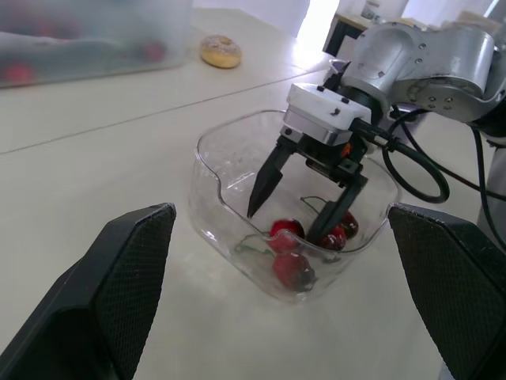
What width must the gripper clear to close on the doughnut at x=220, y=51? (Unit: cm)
7.6

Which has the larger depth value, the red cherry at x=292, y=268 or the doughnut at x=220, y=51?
doughnut

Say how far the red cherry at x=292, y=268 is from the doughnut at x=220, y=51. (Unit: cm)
44.4

